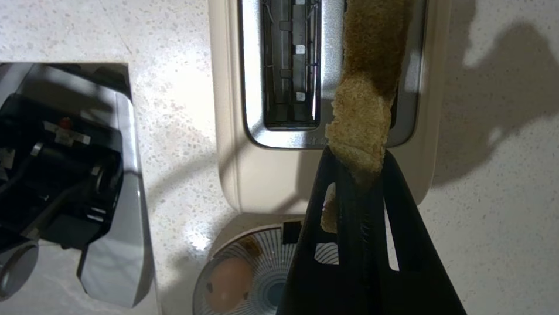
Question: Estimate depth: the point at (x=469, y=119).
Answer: 0.368m or so.

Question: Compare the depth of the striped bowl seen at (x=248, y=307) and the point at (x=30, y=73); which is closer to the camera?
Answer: The striped bowl seen at (x=248, y=307) is nearer the lens.

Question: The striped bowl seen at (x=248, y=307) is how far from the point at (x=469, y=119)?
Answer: About 0.293m.

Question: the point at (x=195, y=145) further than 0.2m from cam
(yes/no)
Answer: Yes.

